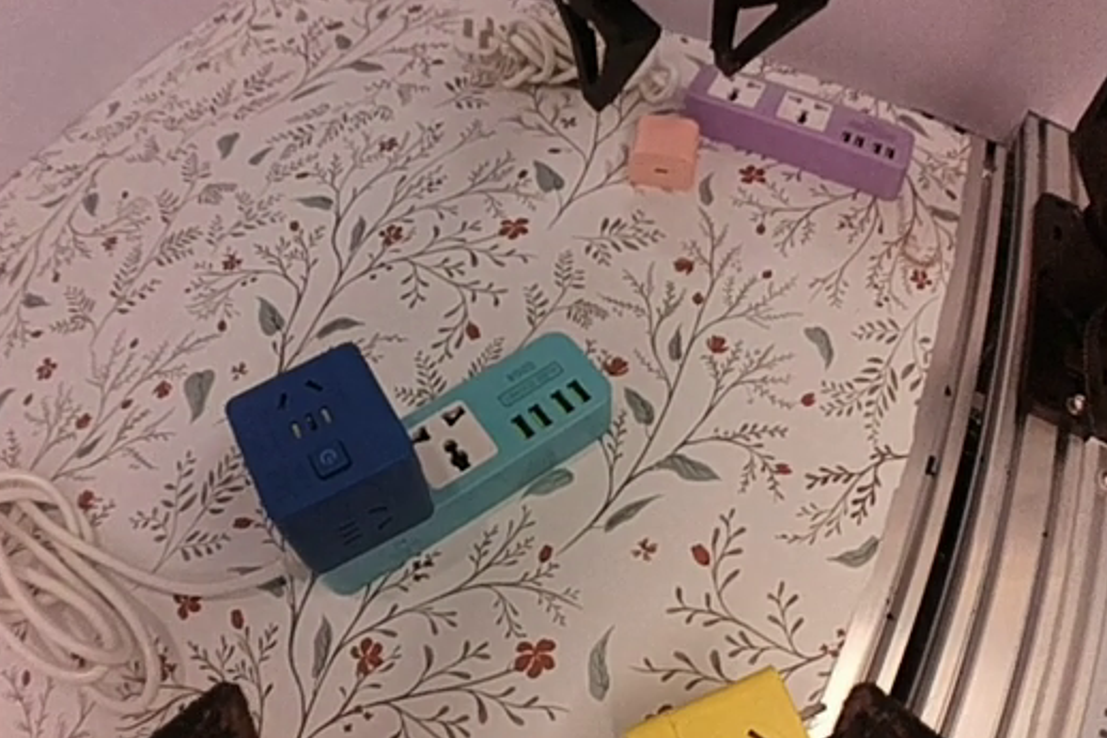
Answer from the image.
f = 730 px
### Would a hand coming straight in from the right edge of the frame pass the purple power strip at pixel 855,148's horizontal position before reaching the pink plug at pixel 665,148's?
yes

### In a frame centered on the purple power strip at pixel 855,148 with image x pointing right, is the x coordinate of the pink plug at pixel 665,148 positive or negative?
negative

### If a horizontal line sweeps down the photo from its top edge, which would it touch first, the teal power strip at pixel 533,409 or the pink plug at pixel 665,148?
the pink plug

